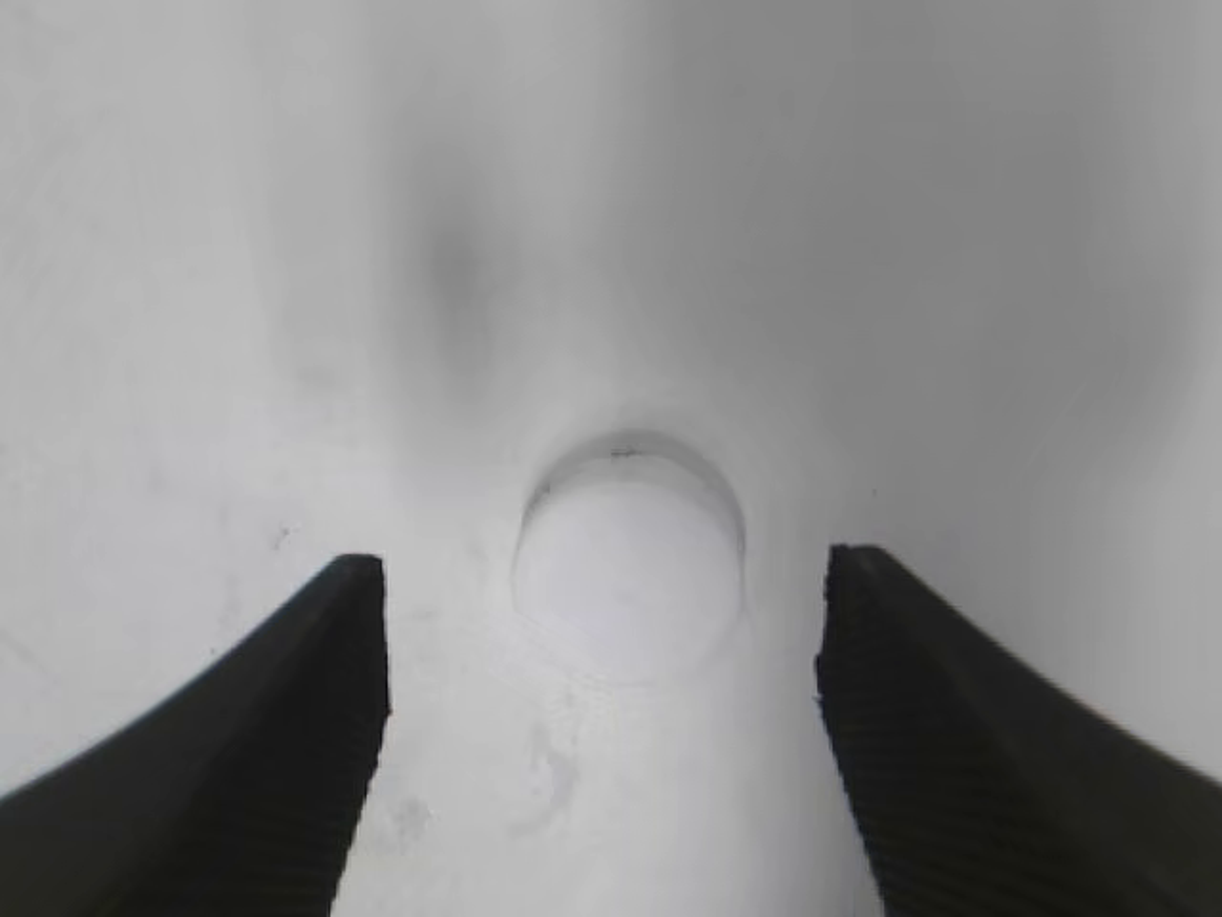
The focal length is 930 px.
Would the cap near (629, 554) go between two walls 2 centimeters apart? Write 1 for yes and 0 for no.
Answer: 0
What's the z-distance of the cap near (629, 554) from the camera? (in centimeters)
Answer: 15.6 centimeters
